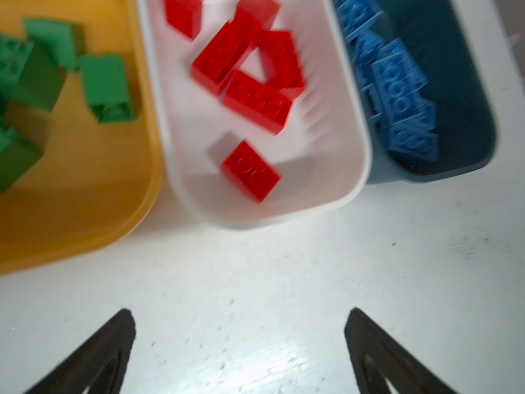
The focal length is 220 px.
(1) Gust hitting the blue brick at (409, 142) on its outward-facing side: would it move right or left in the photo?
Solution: left
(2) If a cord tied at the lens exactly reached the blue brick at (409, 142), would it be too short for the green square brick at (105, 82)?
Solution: no
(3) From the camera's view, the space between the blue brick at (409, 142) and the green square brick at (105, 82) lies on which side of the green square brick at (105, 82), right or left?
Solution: right
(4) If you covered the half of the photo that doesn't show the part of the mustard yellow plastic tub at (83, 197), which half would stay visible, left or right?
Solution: left
